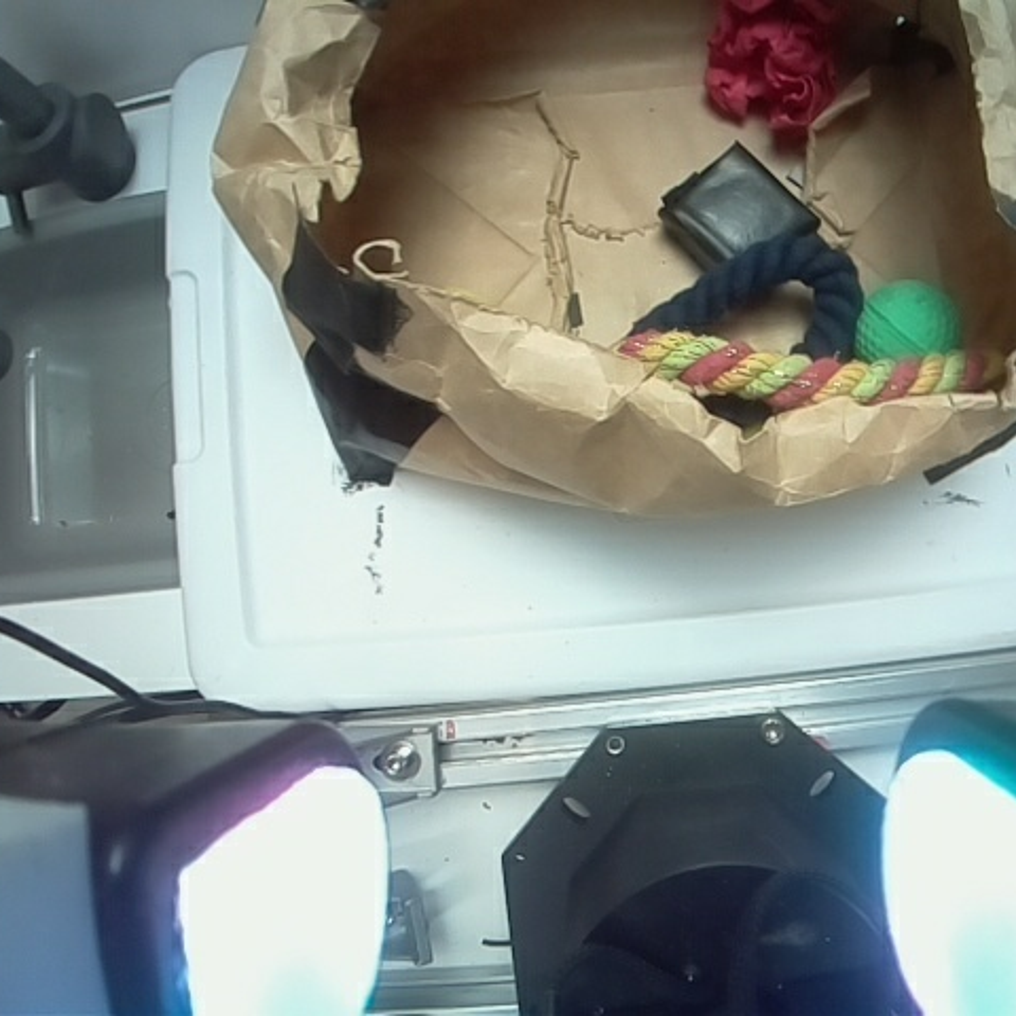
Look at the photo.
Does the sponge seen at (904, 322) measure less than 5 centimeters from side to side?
Yes
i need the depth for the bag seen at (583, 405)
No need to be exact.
17 centimeters
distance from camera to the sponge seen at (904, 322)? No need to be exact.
25 centimeters
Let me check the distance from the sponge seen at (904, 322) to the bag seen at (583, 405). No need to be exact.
15 centimeters
